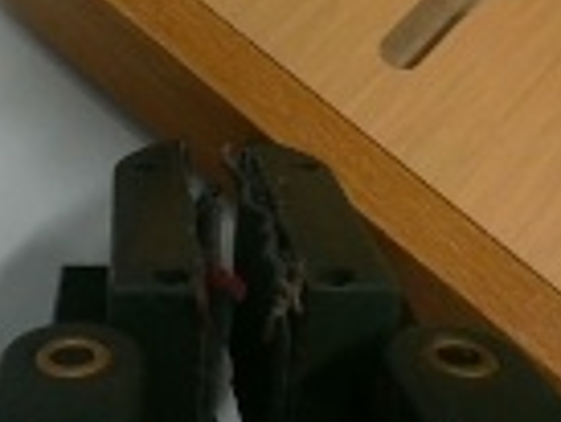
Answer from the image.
which is nearer, the surface at (x=182, y=378) or the surface at (x=493, y=247)
Tell me briefly.
=> The surface at (x=182, y=378) is closest.
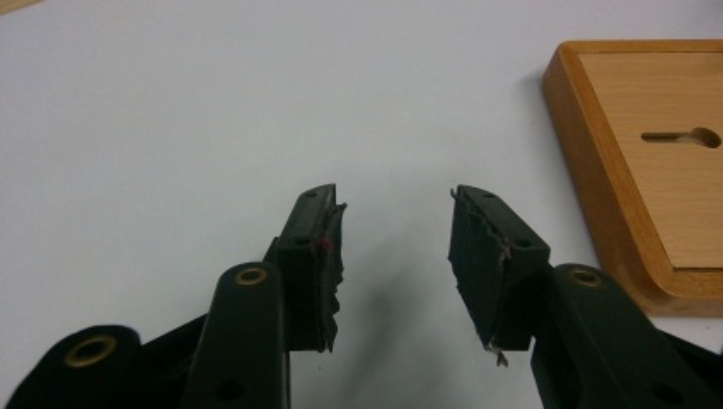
which is nearer, the surface at (x=173, y=198) or the board at (x=657, y=171)
Tell me briefly.
=> The board at (x=657, y=171) is closest.
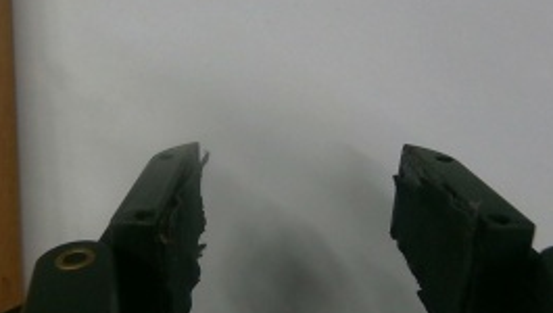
which is nearer, the surface at (x=497, y=140) or the surface at (x=213, y=274)
Tell me briefly.
=> The surface at (x=213, y=274) is closest.
